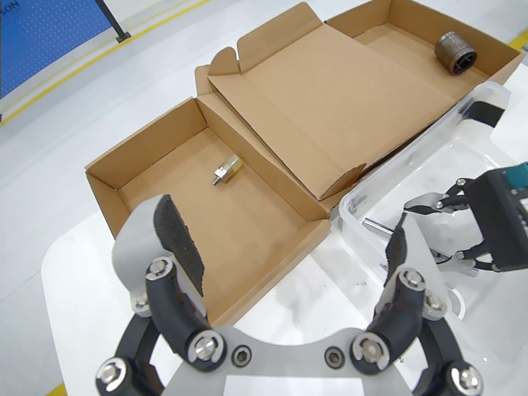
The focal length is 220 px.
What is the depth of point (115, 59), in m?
1.865
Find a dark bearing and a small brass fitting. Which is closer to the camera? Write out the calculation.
Dark bearing: at (455, 54), depth ≈ 39.8 cm
Small brass fitting: at (227, 169), depth ≈ 35.2 cm
Compare the depths: 35.2 < 39.8
Closer: small brass fitting
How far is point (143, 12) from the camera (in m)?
2.027
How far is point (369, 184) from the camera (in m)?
0.249
